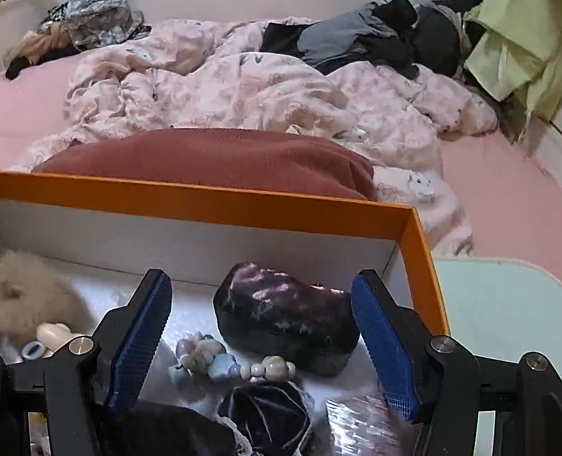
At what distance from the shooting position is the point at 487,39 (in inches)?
29.54

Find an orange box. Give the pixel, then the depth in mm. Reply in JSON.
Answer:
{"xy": [199, 199], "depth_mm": 138}

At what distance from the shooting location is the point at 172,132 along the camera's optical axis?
29.5 cm

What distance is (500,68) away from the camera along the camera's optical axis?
71.0cm

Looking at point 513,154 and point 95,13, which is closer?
point 513,154

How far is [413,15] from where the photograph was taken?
2.759 ft

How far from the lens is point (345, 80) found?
739 millimetres

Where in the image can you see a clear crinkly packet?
(368,447)

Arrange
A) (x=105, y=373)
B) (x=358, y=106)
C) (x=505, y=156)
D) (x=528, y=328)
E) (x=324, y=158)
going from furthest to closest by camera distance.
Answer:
1. (x=505, y=156)
2. (x=358, y=106)
3. (x=324, y=158)
4. (x=528, y=328)
5. (x=105, y=373)

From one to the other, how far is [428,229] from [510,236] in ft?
0.838

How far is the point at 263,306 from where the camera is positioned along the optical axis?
0.422 feet

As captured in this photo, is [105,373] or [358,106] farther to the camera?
[358,106]

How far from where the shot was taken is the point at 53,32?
0.964 m

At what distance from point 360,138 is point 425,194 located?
157 mm

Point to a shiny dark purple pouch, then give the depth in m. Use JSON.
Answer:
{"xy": [290, 317], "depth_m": 0.126}

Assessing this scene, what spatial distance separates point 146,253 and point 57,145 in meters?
0.361

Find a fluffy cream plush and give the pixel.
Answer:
(36, 295)

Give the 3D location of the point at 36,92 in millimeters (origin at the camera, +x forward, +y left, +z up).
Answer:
(801, 738, 392)

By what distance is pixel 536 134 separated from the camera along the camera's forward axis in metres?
0.738

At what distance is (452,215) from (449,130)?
42.3 cm

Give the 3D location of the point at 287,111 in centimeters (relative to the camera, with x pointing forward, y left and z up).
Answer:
(50.2, -1.1, 17.5)
